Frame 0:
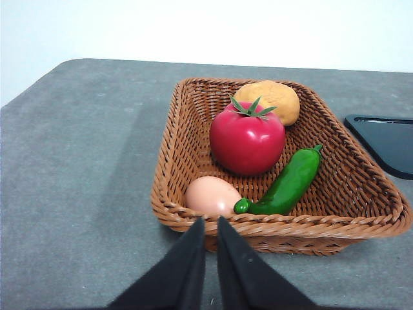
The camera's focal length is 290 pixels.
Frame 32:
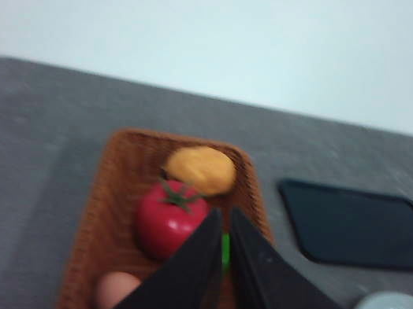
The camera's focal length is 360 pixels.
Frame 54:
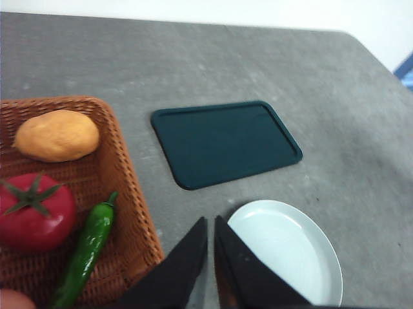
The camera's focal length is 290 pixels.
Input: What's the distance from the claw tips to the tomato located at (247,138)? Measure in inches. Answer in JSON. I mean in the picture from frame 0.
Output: {"estimate_in": 7.0}
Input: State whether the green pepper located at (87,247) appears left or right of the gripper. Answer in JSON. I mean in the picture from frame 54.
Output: {"estimate": "left"}
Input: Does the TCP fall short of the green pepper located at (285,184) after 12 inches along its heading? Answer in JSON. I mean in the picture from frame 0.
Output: {"estimate": false}
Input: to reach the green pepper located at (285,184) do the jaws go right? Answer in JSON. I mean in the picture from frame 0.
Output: {"estimate": true}
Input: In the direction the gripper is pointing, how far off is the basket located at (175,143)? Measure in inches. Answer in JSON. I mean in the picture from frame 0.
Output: {"estimate_in": 6.5}
